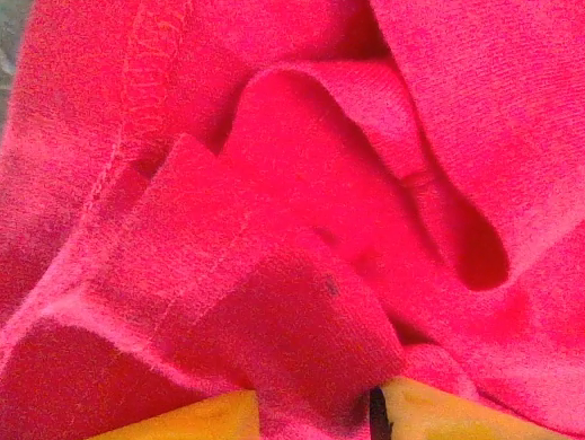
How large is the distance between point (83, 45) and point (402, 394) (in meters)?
0.079

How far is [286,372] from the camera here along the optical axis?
3.40 inches

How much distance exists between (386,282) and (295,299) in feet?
0.079

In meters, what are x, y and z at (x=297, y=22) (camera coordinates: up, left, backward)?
(0.034, -0.001, -0.077)

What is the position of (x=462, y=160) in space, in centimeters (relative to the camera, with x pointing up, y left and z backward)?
(1.1, -3.1, -7.9)

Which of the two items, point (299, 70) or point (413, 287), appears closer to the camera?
point (299, 70)

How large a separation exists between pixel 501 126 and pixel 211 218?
0.055 meters

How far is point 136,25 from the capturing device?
0.069m

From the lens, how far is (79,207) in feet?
0.245

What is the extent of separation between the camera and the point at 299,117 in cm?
7.9

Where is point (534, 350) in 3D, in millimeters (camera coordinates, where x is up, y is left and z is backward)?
(-33, -61, -107)

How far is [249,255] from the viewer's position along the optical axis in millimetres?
78

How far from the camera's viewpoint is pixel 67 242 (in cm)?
7.6

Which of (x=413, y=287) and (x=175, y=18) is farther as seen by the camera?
(x=413, y=287)

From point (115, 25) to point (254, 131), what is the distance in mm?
26

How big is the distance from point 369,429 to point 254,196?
0.056 m

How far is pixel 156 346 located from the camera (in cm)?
8.0

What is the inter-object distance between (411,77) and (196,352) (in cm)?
6.2

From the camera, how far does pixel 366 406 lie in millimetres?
90

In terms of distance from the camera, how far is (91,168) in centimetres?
7.3
